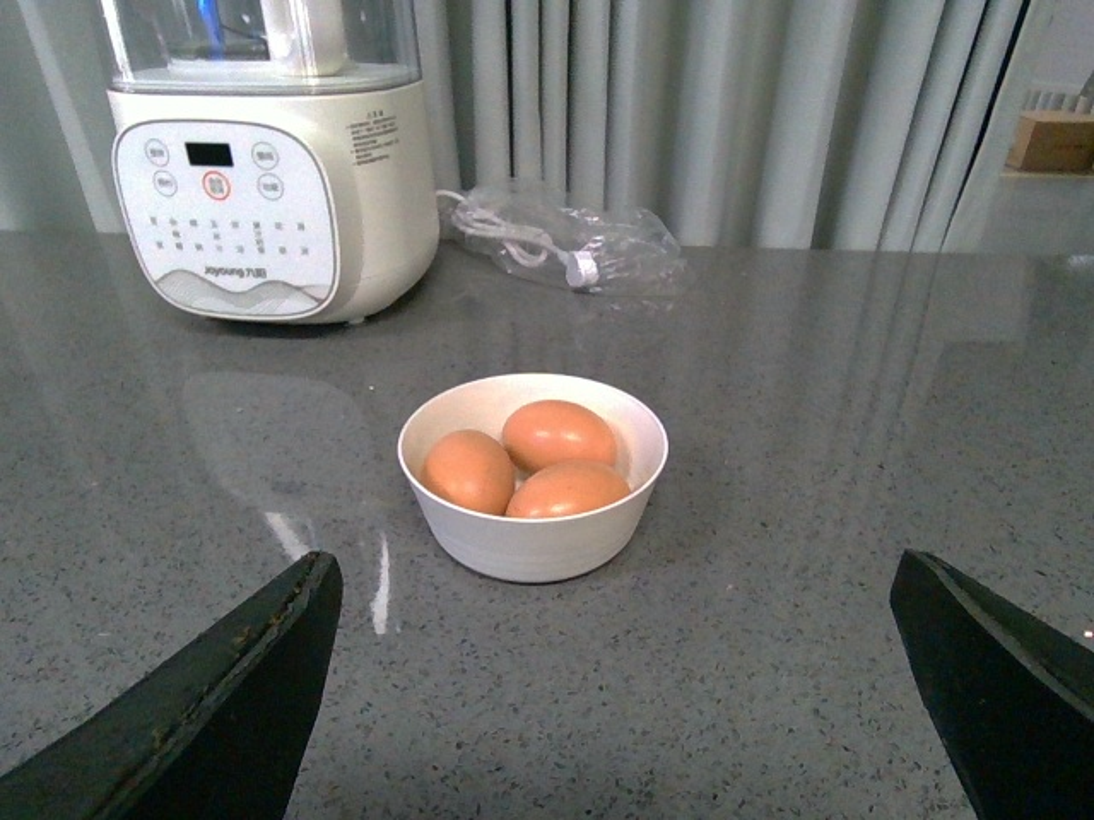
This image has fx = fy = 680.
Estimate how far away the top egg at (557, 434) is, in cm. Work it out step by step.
Physical size ~ 5.3 cm
Edges: (503, 439), (610, 430)
Size in the image = sqrt((610 - 503)**2 + (439 - 430)**2) = 107 px
Distance = focal length * physical size / size in the image = 680 * 5.3 / 107 = 33.7 cm
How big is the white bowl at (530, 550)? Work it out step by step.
Physical size ~ 10.8 cm
Edges: (409, 478), (655, 478)
Size in the image = 655 - 409 = 246 px
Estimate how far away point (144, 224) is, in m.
0.46
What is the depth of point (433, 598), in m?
0.28
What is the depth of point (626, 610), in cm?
27.9
